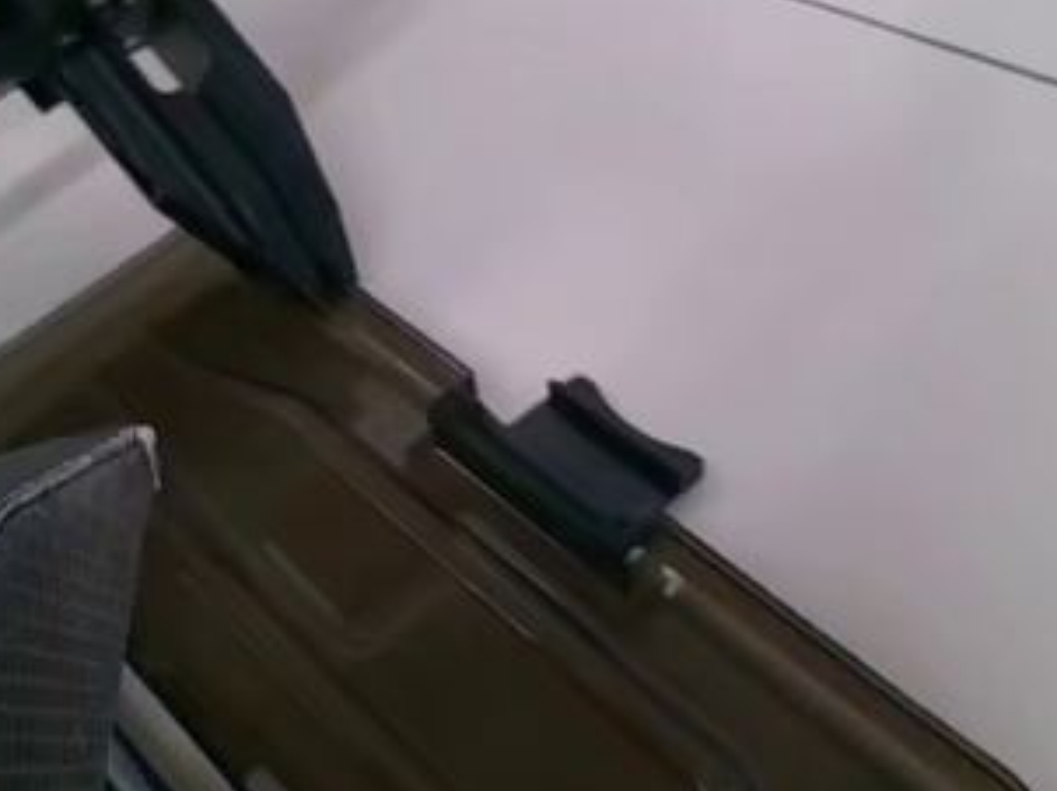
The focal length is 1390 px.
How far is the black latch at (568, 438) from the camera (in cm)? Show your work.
Physical size ≈ 2.6 cm
Edges: (517, 505), (601, 397)
Apparent size = √((601 − 517)² + (505 − 397)²) = 137 px
Distance from the camera = focal length × physical size / apparent size = 1390 × 2.6 / 137 = 26.4 cm
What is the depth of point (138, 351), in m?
0.291
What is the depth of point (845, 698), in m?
0.226
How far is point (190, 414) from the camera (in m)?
0.280
